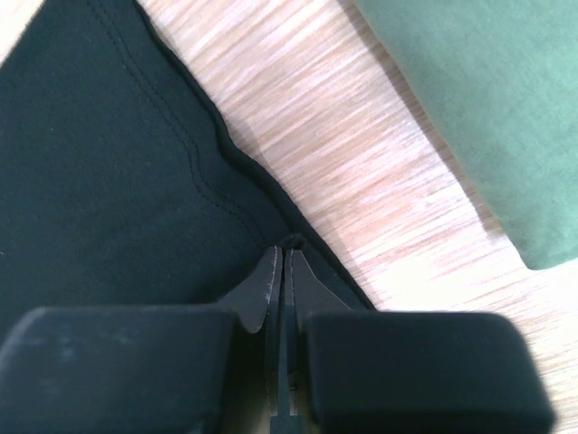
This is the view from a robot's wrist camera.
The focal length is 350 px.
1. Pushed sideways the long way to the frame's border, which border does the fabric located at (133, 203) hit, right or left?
right
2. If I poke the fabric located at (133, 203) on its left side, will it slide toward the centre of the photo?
yes
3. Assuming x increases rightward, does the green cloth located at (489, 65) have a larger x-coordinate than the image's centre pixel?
yes
